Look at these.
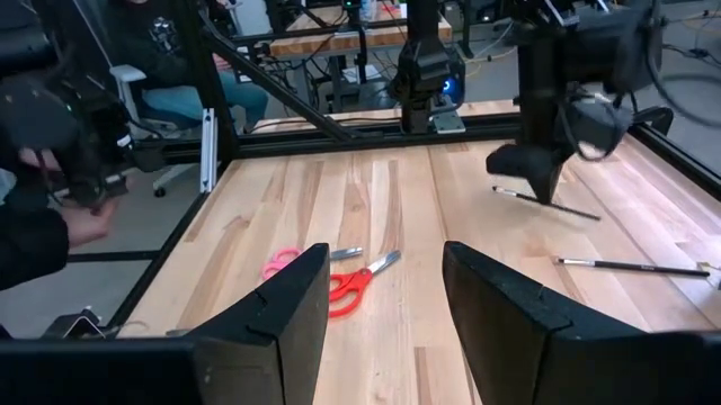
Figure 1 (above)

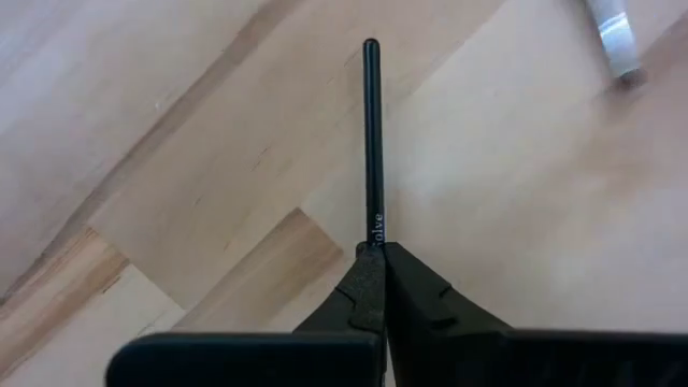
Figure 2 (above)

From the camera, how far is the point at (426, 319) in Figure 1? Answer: 37.2cm
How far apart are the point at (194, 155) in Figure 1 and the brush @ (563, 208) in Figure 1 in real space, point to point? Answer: 65.1cm
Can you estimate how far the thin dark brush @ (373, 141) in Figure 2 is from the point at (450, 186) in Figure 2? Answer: 3.0cm
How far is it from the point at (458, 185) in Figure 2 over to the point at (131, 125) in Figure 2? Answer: 10.3cm
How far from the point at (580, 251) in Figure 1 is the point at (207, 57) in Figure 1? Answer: 61.3cm
